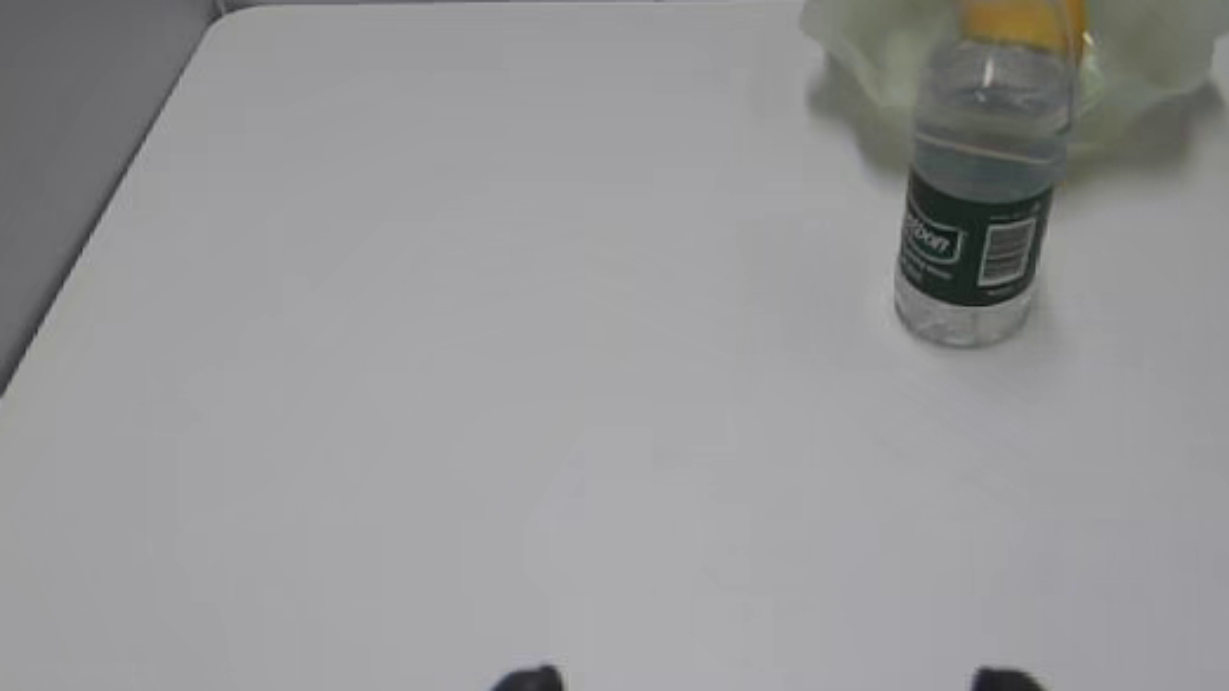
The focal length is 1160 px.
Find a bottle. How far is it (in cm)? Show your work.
Pixel: (996, 107)
Edge pixels: (917, 116), (1066, 141)
Span in pixels = √((1066 - 917)² + (141 - 116)²) = 151 px
Physical span ≈ 5.5 cm
Depth = focal length · physical span / span in pixels = 1160 · 5.5 / 151 = 42.3 cm
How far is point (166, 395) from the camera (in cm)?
47.6
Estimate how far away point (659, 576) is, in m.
0.42
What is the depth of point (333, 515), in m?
0.43
